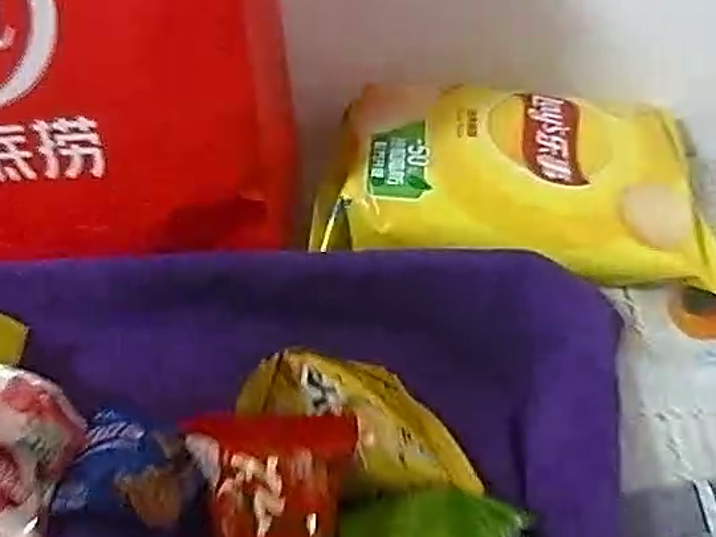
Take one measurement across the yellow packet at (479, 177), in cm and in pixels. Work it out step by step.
Real span ≈ 16.5 cm
Endpoints: (337, 161), (694, 203)
Apparent span = √((694 − 337)² + (203 − 161)²) = 359 px
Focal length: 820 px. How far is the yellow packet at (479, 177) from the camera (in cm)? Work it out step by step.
Distance from the camera = focal length × real span ÷ apparent span = 820 × 16.5 ÷ 359 = 37.7 cm
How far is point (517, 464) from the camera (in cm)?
28.8
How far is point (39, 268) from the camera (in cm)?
32.7
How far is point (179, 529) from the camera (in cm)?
27.3
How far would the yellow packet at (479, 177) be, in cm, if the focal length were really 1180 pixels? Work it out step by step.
Distance from the camera = focal length × real span ÷ apparent span = 1180 × 16.5 ÷ 359 = 54.2 cm
